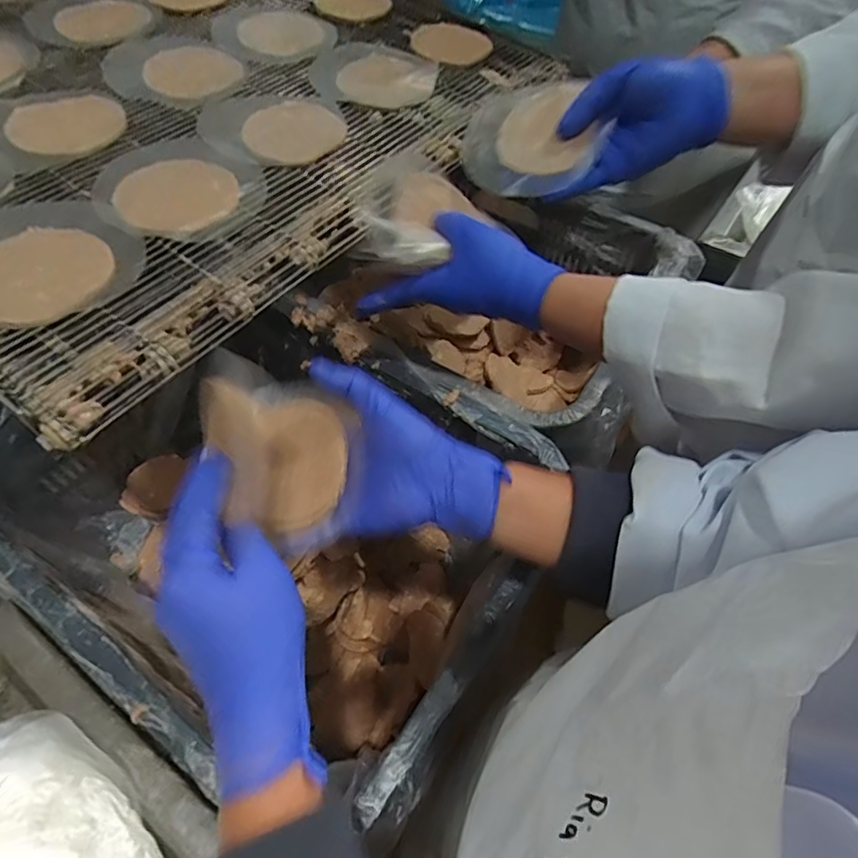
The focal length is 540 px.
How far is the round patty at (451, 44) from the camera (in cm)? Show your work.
Edge pixels: (410, 35), (491, 52)
Physical size ≈ 8.6 cm
Size in the image = sqrt((491 - 410)^2 + (52 - 35)^2) = 83 px
Distance from the camera = focal length * physical size / size in the image = 540 * 8.6 / 83 = 56.0 cm
